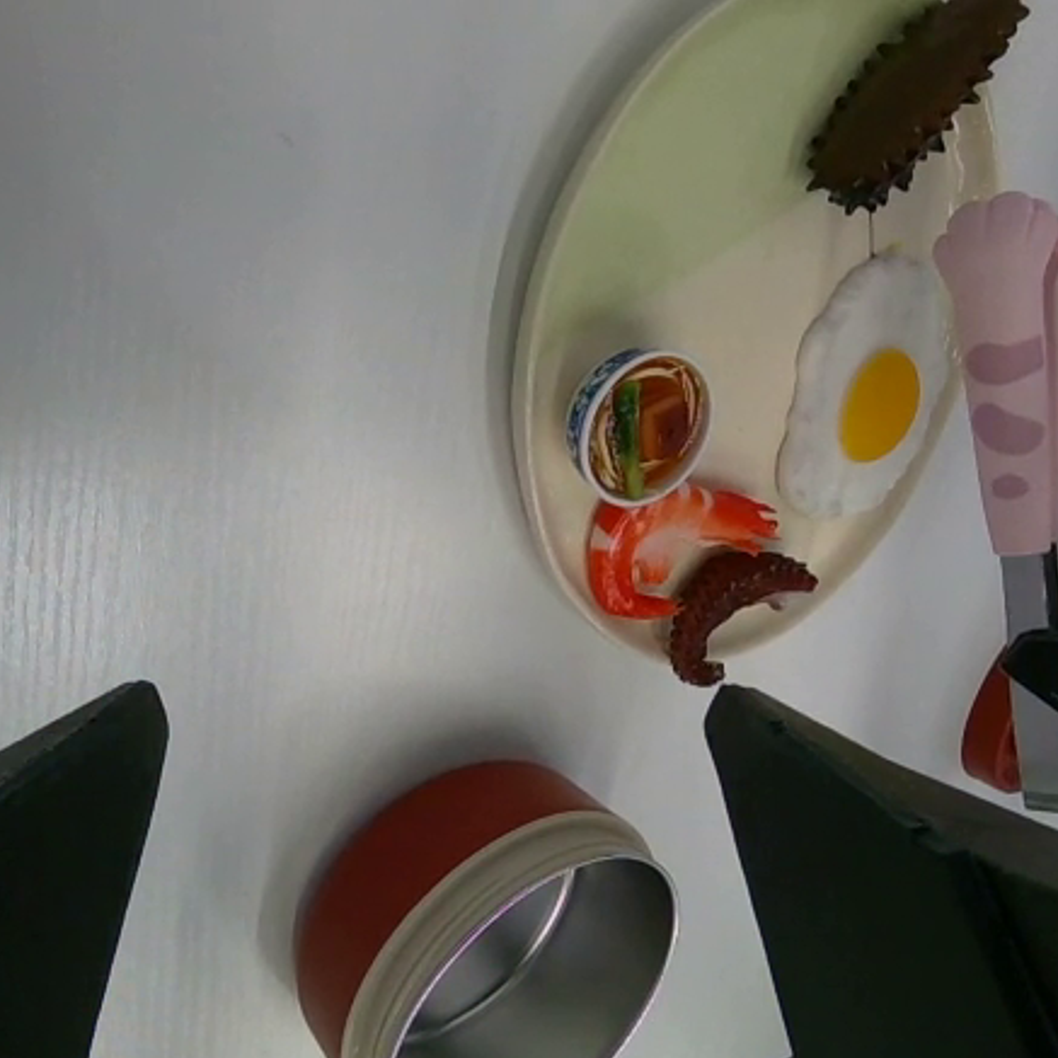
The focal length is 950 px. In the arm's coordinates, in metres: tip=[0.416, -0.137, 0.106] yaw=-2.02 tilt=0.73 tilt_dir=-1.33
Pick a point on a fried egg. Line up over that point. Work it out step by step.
Fried egg: at (872, 364)
Spot straight below the gripper: (218, 529)
Offset right in the picture ≈ 0.223 m
Offset up in the picture ≈ 0.019 m
Picture right, in the arm's axes = (cos(yaw), sin(yaw)) = (cos(-2.02), sin(-2.02)) = (-0.434, -0.901)
Picture up, in the arm's axes = (-sin(yaw), cos(yaw)) = (0.901, -0.434)
Move = offset right · picture right + offset up · picture up = 0.223 · (-0.434, -0.901) + 0.019 · (0.901, -0.434) = (-0.080, -0.209) m
Goal = tip + move = (0.416, -0.137) + (-0.080, -0.209) = (0.336, -0.346) m
Length of the move = √((-0.080)² + (-0.209)²) = 0.224 m
Already lined up (within 0.02 m)? 0.224 ≥ 0.02, so no
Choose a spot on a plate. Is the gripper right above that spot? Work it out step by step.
Plate: at (688, 243)
Spot straight below the gripper: (218, 529)
Offset right in the picture ≈ 0.136 m
Offset up in the picture ≈ 0.059 m
Picture right, in the arm's axes = (cos(yaw), sin(yaw)) = (cos(-2.02), sin(-2.02)) = (-0.434, -0.901)
Picture up, in the arm's axes = (-sin(yaw), cos(yaw)) = (0.901, -0.434)
Move = offset right · picture right + offset up · picture up = 0.136 · (-0.434, -0.901) + 0.059 · (0.901, -0.434) = (-0.006, -0.148) m
Goal = tip + move = (0.416, -0.137) + (-0.006, -0.148) = (0.410, -0.285) m
Length of the move = √((-0.006)² + (-0.148)²) = 0.148 m
Lined up (within 0.02 m)? 0.148 ≥ 0.02, so no
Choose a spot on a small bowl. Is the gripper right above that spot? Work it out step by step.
Small bowl: at (604, 381)
Spot straight below the gripper: (218, 529)
Offset right in the picture ≈ 0.092 m
Offset up in the picture ≈ 0.029 m
Picture right, in the arm's axes = (cos(yaw), sin(yaw)) = (cos(-2.02), sin(-2.02)) = (-0.434, -0.901)
Picture up, in the arm's axes = (-sin(yaw), cos(yaw)) = (0.901, -0.434)
Move = offset right · picture right + offset up · picture up = 0.092 · (-0.434, -0.901) + 0.029 · (0.901, -0.434) = (-0.014, -0.095) m
Goal = tip + move = (0.416, -0.137) + (-0.014, -0.095) = (0.402, -0.232) m
Length of the move = √((-0.014)² + (-0.095)²) = 0.096 m
Lined up (within 0.02 m)? 0.096 ≥ 0.02, so no
